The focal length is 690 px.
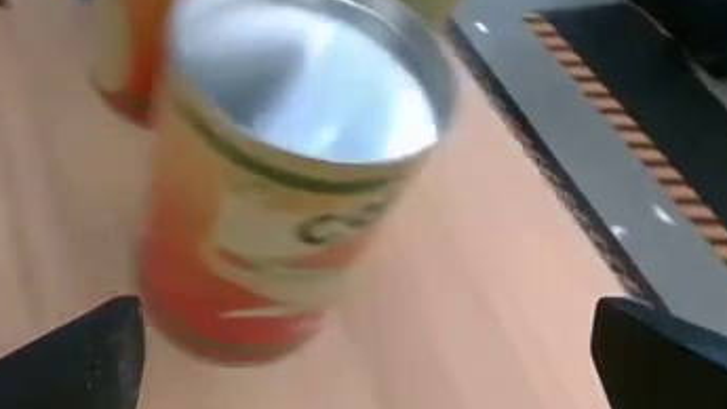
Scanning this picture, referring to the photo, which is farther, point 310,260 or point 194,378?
point 194,378

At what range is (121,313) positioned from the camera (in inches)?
3.73

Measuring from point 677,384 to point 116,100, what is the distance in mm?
226

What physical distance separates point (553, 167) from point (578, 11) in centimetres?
73.8

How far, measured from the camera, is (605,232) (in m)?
1.634

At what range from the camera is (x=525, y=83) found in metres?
1.882

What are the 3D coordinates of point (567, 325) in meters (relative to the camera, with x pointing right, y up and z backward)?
(0.076, -0.046, -0.263)

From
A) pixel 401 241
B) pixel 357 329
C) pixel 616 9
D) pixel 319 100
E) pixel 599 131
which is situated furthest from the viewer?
pixel 616 9

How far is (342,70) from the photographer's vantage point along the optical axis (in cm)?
16.7

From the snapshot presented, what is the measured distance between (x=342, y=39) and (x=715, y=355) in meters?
0.117

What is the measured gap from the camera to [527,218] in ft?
0.952

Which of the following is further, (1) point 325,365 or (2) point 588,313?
(2) point 588,313

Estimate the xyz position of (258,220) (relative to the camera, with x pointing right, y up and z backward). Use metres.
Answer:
(-0.026, -0.004, -0.164)

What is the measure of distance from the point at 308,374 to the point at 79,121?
0.164 m

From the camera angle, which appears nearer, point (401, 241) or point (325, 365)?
point (325, 365)

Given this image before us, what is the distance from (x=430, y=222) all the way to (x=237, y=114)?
0.136 metres

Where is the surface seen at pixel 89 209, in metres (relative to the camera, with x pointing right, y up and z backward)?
(-0.112, -0.002, -0.272)

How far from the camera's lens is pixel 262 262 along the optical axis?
177 mm

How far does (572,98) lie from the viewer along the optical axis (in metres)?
1.913

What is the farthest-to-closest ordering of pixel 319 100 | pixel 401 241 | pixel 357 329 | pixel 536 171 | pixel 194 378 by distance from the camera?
1. pixel 536 171
2. pixel 401 241
3. pixel 357 329
4. pixel 194 378
5. pixel 319 100

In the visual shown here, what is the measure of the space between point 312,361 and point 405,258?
58 millimetres

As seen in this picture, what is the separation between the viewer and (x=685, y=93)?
2.106 m

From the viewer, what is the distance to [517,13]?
2083mm
